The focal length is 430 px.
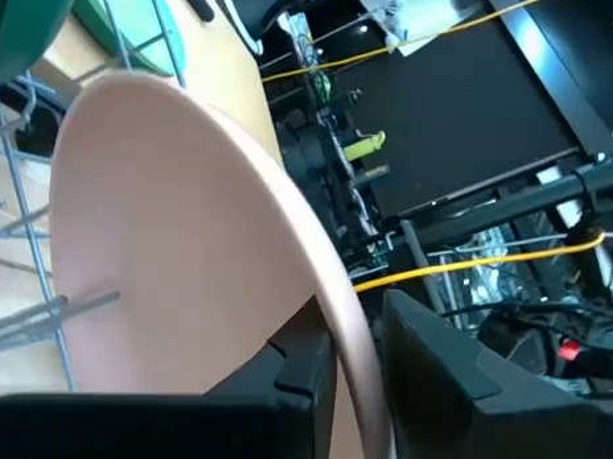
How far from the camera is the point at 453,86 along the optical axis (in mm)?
3265

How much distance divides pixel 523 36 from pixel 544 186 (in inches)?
113.46

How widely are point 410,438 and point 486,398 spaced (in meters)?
0.031

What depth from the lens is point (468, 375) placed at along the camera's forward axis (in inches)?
2.40

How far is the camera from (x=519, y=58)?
3138 millimetres

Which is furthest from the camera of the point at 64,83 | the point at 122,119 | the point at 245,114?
the point at 245,114

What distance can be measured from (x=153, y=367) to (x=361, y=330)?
13.3 centimetres

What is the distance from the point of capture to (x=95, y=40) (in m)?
0.506

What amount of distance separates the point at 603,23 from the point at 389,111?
5.147 ft

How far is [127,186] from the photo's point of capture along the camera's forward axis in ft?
0.527

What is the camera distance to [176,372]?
0.586 feet

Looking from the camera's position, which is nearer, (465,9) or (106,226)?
(106,226)

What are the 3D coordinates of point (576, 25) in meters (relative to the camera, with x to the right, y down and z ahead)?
(1.920, -1.451, 3.012)

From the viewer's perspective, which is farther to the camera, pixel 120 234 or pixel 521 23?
pixel 521 23

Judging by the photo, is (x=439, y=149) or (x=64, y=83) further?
(x=439, y=149)

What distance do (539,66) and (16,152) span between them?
346.2cm

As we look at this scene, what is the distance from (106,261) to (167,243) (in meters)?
0.043

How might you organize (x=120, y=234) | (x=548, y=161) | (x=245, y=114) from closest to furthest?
(x=120, y=234) < (x=245, y=114) < (x=548, y=161)

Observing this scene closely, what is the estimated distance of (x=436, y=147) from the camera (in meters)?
3.216

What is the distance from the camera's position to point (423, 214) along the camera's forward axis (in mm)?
3163

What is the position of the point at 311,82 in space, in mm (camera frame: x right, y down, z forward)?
(25, -813, 2366)

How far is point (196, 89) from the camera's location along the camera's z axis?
32.00 inches

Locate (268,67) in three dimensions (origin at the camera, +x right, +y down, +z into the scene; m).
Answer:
(-0.216, -0.925, 2.450)
